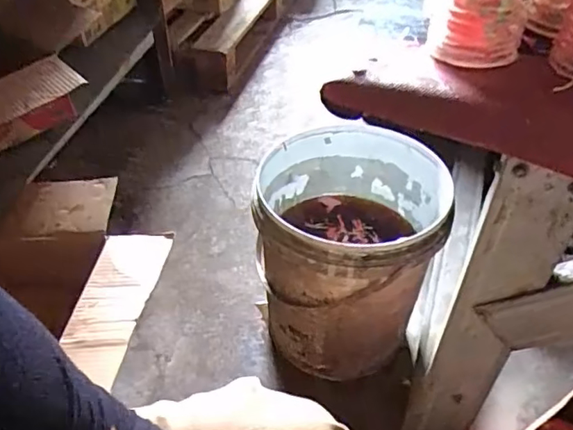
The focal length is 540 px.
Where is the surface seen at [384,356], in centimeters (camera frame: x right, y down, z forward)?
(17.3, 25.1, 98.2)

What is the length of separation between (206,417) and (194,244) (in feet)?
2.674

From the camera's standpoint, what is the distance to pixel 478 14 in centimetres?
43.0

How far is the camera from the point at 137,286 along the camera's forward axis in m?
0.760

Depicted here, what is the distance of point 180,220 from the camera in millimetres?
1253

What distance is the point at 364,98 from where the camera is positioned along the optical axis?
17.04 inches

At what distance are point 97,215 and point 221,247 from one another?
0.375 m

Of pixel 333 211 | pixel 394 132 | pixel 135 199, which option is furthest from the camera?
pixel 135 199

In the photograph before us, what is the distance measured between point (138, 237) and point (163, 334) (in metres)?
0.276

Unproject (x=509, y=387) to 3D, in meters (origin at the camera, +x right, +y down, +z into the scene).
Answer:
(0.398, 0.310, 1.003)

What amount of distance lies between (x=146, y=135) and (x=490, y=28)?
3.794ft

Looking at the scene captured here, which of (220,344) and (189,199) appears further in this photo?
(189,199)

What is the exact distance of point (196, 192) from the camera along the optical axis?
1341mm

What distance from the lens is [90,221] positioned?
0.871 meters

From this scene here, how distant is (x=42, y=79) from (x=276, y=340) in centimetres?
61.6

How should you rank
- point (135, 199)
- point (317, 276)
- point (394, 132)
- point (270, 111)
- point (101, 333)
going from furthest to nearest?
point (270, 111), point (135, 199), point (394, 132), point (317, 276), point (101, 333)

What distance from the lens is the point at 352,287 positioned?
785 mm

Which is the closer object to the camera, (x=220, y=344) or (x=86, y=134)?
(x=220, y=344)

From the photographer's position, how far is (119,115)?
4.829 feet

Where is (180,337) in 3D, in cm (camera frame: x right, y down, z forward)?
(-20.5, 23.6, 103.7)

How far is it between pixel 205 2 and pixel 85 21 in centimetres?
79.7

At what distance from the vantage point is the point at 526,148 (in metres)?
0.450

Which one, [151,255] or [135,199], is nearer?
[151,255]
